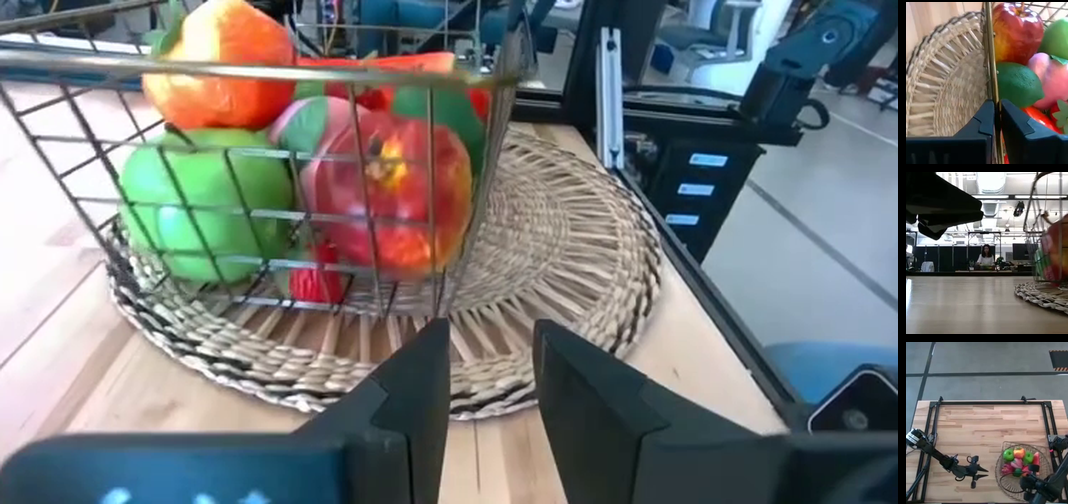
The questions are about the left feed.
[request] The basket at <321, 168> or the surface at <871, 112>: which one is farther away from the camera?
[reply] The surface at <871, 112> lies farther out.
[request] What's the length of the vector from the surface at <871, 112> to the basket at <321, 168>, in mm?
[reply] ~5181 millimeters
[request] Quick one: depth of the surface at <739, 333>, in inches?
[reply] The depth is 10.5 inches.
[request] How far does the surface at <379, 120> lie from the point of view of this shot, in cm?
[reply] The surface at <379, 120> sits about 20.4 centimeters away.
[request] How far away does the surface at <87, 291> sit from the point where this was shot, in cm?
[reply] 24.4 centimeters or so.
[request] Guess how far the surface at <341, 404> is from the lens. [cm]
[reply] Depth: 6.5 centimeters.
